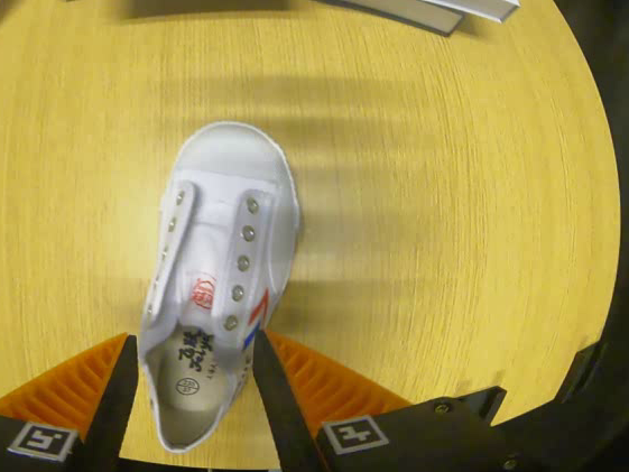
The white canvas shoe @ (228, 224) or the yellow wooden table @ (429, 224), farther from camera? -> It's the yellow wooden table.
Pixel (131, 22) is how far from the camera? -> It's about 9.2 inches away.
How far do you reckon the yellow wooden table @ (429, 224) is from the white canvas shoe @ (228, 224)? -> Straight line: 6.2 inches.
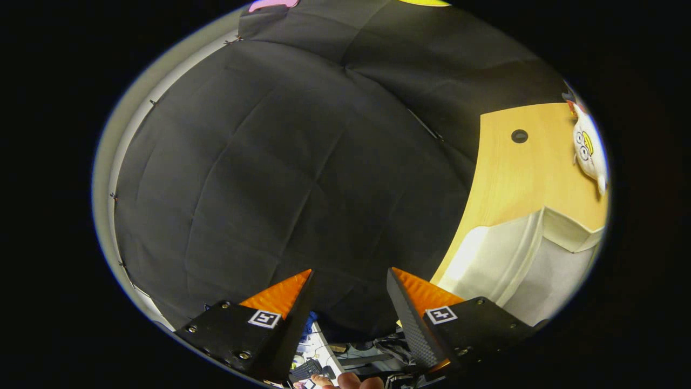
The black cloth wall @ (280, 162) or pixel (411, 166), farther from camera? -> It's pixel (411, 166).
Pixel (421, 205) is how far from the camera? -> It's about 31.5 inches away.
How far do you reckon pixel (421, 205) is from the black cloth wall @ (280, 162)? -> Straight line: 25.9 inches.
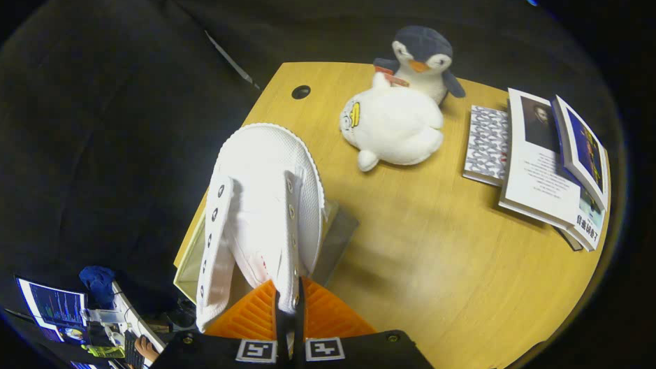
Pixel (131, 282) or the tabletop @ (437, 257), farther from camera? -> It's pixel (131, 282).
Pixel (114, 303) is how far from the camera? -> It's about 21.1 inches away.
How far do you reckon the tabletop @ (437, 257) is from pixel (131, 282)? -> Straight line: 50.4 inches.
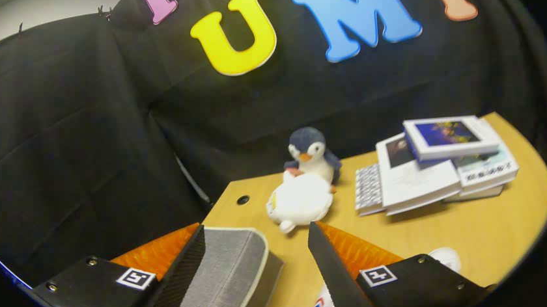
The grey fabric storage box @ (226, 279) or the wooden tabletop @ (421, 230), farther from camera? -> It's the wooden tabletop.
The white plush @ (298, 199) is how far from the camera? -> It's about 20.3 inches away.
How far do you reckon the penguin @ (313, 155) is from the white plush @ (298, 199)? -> Straight line: 5.7 inches.
